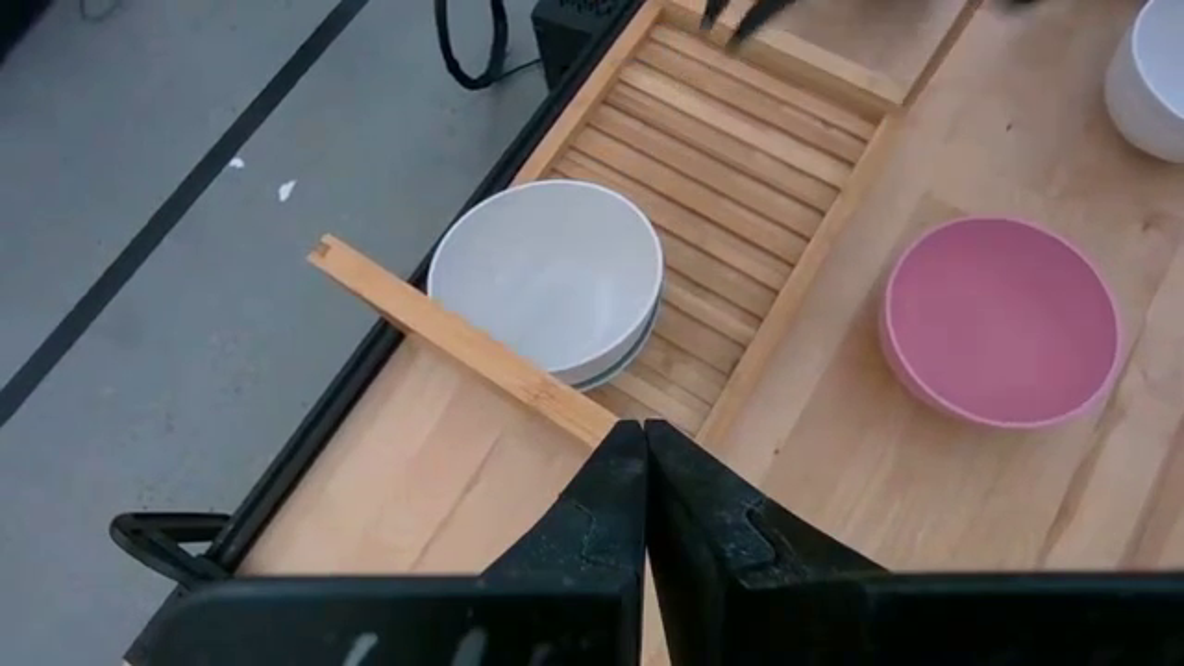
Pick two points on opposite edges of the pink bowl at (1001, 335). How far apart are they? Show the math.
True size ≈ 14.7 cm
Opposite edges: (1000, 219), (1000, 426)
Apparent size = 426 - 219 = 207 px
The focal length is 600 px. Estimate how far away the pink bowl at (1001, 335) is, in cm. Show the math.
Depth = focal length * true size / apparent size = 600 * 14.7 / 207 = 42.6 cm
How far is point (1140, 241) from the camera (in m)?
0.47
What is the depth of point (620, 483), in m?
0.08
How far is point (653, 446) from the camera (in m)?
0.09
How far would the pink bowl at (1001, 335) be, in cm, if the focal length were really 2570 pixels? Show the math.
Depth = focal length * true size / apparent size = 2570 * 14.7 / 207 = 182.5 cm
